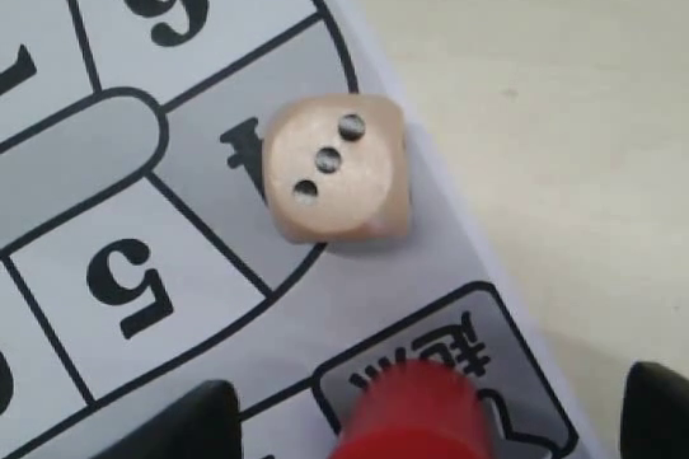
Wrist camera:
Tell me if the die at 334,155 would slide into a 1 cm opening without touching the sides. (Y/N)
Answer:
N
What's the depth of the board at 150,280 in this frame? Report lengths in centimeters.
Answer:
16.3 cm
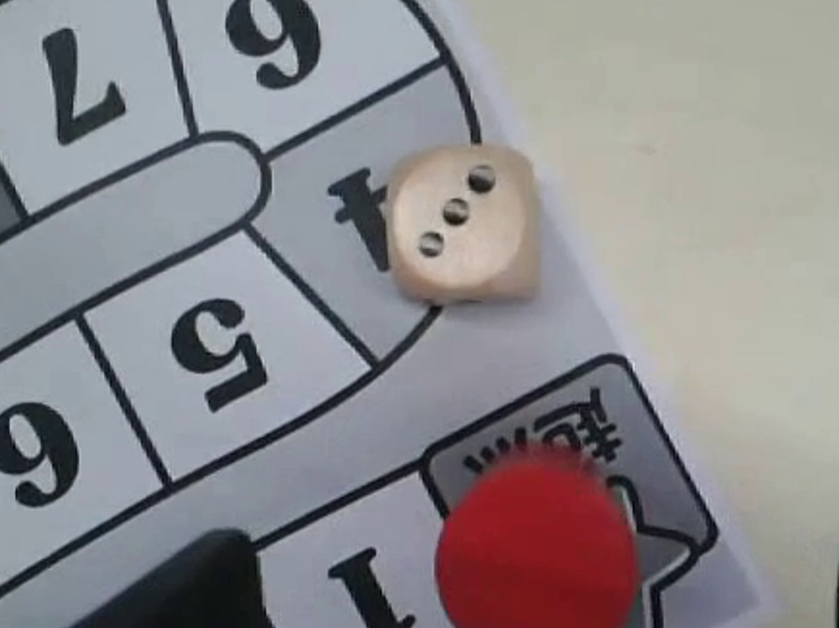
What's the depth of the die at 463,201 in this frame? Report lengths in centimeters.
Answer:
18.9 cm
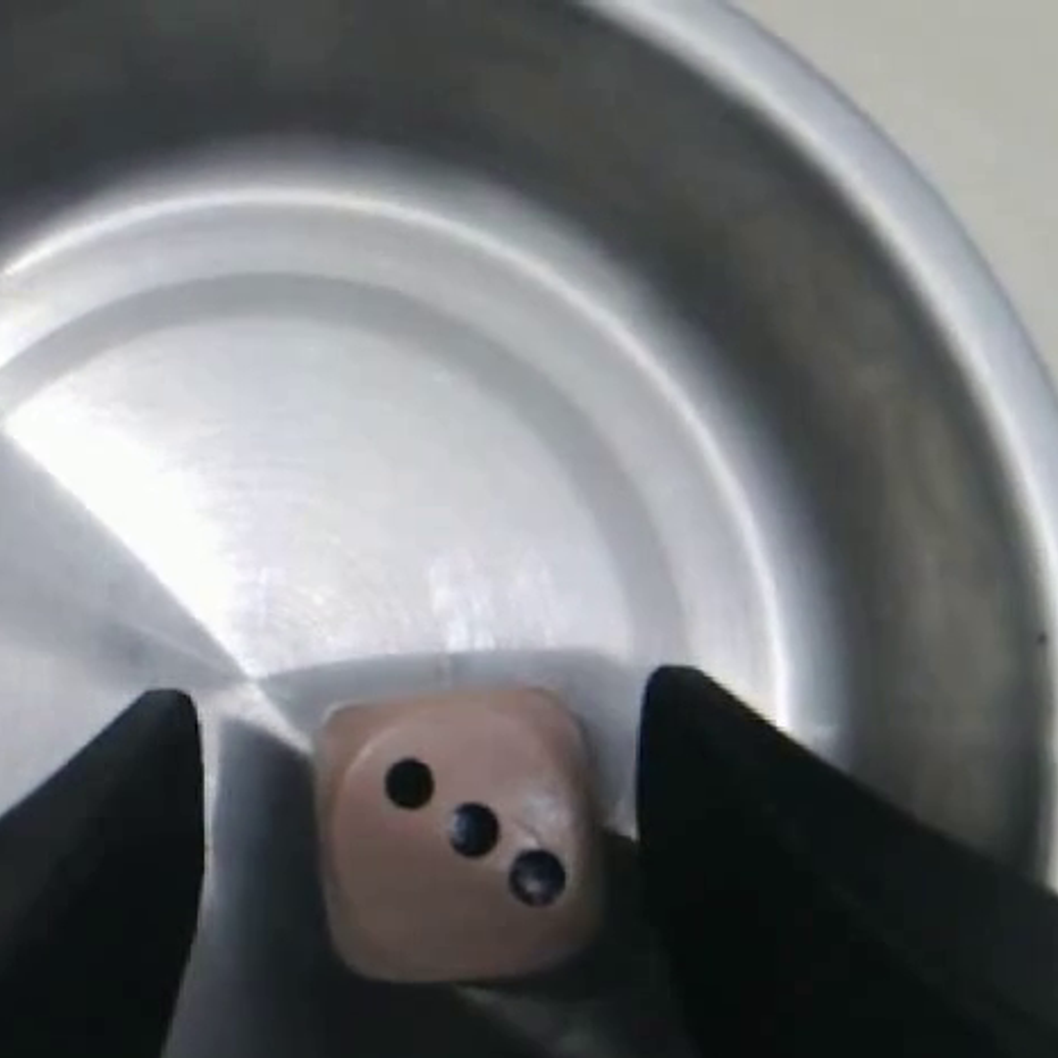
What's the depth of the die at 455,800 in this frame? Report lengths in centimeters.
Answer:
11.8 cm
